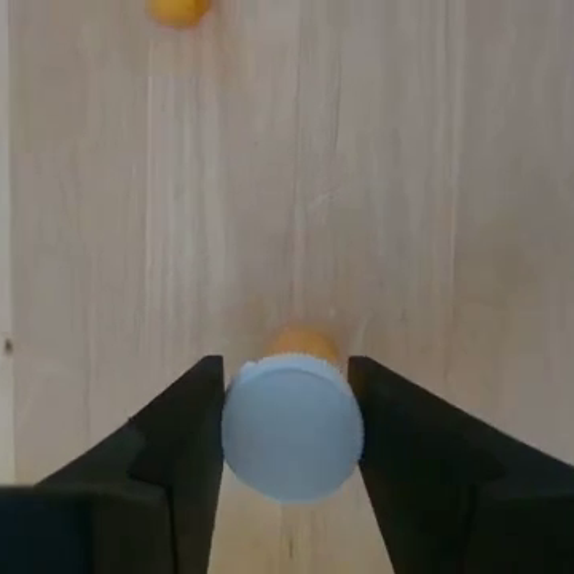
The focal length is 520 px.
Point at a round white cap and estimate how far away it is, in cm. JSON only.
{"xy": [292, 415], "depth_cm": 9.3}
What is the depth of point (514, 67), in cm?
14.1
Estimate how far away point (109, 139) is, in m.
0.16
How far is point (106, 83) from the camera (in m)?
0.16
